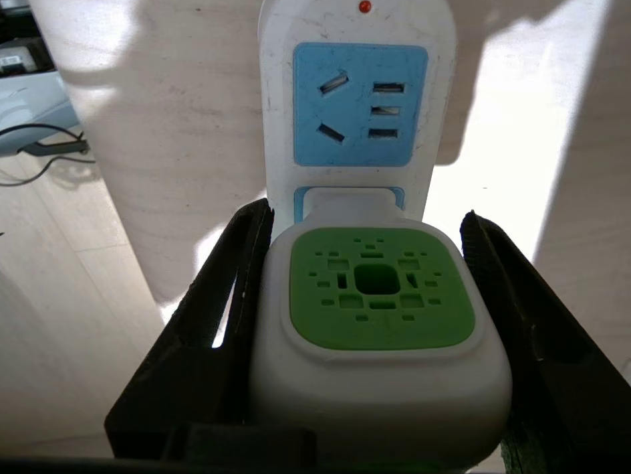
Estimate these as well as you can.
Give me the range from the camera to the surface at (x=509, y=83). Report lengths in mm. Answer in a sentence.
In camera coordinates, the surface at (x=509, y=83) has a depth of 164mm.
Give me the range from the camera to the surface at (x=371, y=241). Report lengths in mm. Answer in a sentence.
In camera coordinates, the surface at (x=371, y=241) has a depth of 95mm.
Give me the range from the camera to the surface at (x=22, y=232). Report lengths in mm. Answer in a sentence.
In camera coordinates, the surface at (x=22, y=232) has a depth of 1154mm.
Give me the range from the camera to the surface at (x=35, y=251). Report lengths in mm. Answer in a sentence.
In camera coordinates, the surface at (x=35, y=251) has a depth of 1191mm.
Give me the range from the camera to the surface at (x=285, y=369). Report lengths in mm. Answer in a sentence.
In camera coordinates, the surface at (x=285, y=369) has a depth of 70mm.
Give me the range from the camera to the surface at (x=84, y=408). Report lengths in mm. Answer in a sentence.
In camera coordinates, the surface at (x=84, y=408) has a depth of 1610mm.
